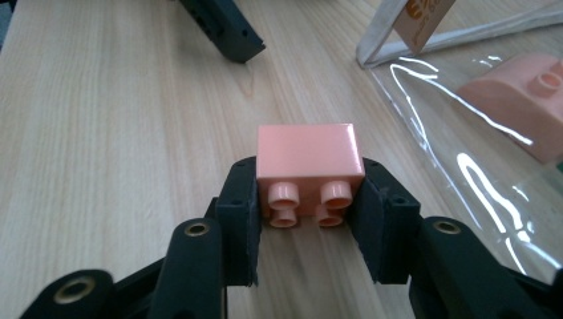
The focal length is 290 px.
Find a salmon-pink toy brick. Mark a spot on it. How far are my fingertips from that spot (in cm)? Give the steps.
Where the fingertips would meet: at (304, 176), depth ≈ 11.2 cm
Salmon-pink toy brick: at (310, 164), depth ≈ 8.1 cm
Forward = object depth - fingertip depth = 8.1 - 11.2 = -3.1 cm
Right of the fingertips ≈ -0.1 cm
Down from the fingertips ≈ -0.5 cm
Distance = √(forward² + right² + down²) = √((-3.1)² + (-0.1)² + (-0.5)²) = 3.1 cm
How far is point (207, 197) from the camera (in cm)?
11.4
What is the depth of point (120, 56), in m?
0.16
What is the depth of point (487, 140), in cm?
12.7
